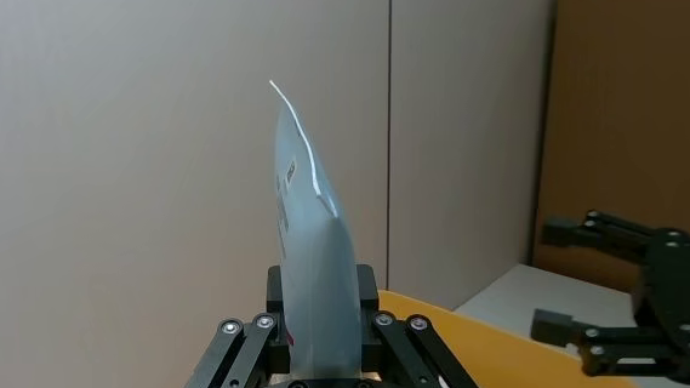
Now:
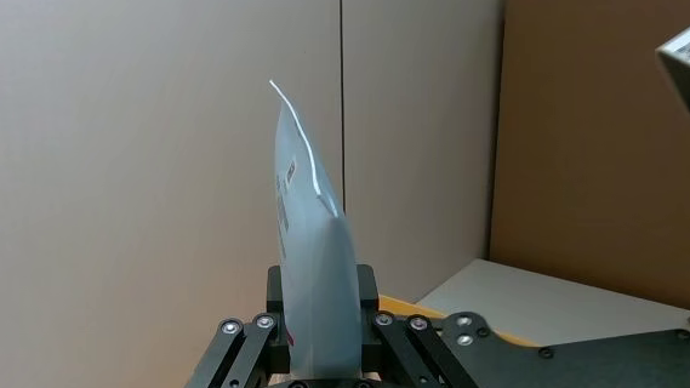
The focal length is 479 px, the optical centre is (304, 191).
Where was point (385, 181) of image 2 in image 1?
[428, 185]
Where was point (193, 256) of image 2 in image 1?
[239, 258]
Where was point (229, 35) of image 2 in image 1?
[280, 40]
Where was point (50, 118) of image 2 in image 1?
[109, 122]
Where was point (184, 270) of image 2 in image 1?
[230, 272]
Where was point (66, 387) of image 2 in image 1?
[117, 382]
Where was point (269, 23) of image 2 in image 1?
[319, 27]
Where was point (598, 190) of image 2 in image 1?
[651, 199]
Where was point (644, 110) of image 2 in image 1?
out of view
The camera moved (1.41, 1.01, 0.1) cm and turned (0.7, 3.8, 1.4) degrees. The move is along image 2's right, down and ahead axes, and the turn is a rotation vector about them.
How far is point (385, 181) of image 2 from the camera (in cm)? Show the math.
Match in image 1: (428, 185)
Lens distortion: small
Without the rotation = (428, 185) rotated by (-0.7, -3.8, -1.4) degrees = (395, 188)
Shift in x = 395 − 385 = 10 px
Pixels from centre = 395 − 304 = 91 px
Depth = (focal length × move right − pixels from centre × move ahead) ÷ shift = (479 × 1.41 − 91 × 0.1) ÷ 10 = (675.39 − 9.1) ÷ 10 = 666.29 ÷ 10 = 66.6 cm
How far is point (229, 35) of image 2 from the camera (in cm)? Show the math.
Match in image 1: (280, 40)
Lens distortion: small
Without the rotation = (280, 40) rotated by (-0.7, -3.8, -1.4) degrees = (245, 47)
Shift in x = 245 − 229 = 16 px
Pixels from centre = 245 − 304 = -59 px
Depth = (focal length × move right − pixels from centre × move ahead) ÷ shift = (479 × 1.41 − (-59) × 0.1) ÷ 16 = (675.39 − (-5.9)) ÷ 16 = 681.29 ÷ 16 = 42.6 cm
